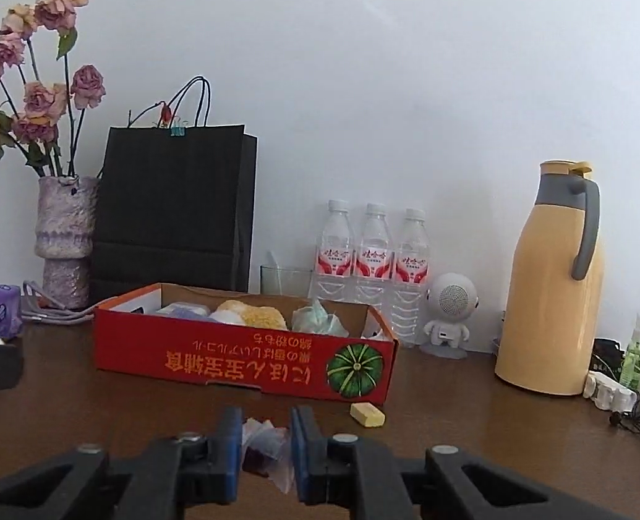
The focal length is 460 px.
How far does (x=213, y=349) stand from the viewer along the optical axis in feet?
1.485

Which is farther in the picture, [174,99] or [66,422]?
[174,99]

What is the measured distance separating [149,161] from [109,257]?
0.173 metres

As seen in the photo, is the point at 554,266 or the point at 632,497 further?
the point at 554,266

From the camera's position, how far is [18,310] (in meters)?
0.523

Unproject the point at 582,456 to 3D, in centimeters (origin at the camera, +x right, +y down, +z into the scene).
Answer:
(26.2, 18.0, 36.4)

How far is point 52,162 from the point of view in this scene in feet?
2.292

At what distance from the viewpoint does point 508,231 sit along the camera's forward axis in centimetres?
75.8

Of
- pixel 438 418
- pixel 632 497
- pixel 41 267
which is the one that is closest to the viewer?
pixel 632 497

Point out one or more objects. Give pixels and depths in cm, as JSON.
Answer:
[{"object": "crumpled wrapper", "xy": [265, 444], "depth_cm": 12.5}]

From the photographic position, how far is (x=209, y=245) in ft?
2.251

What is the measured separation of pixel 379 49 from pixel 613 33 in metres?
0.508

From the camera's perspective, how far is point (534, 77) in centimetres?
73.7

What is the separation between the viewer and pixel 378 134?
76.7 cm

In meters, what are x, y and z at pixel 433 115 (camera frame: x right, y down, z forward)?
(0.199, -0.252, 0.757)

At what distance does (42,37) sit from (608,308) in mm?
1291

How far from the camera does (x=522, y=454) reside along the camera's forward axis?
36.7cm

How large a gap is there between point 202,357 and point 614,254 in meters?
0.745
